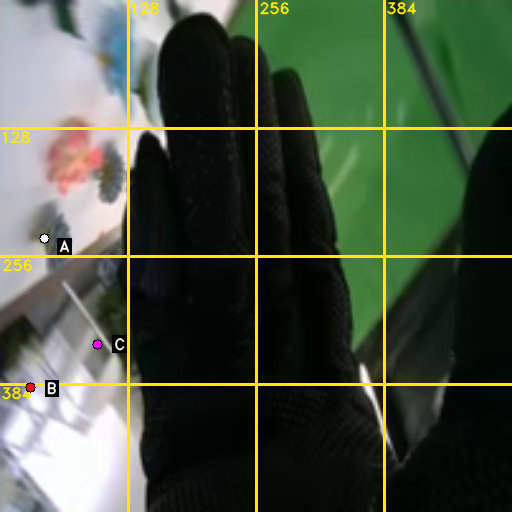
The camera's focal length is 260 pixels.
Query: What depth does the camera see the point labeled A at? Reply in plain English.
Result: I'd estimate 27 cm.
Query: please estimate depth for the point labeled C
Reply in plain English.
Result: 248 cm from the camera.
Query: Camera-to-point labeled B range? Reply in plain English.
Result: About 241 cm.
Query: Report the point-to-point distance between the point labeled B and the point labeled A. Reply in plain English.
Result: Around 296 cm, point to point.
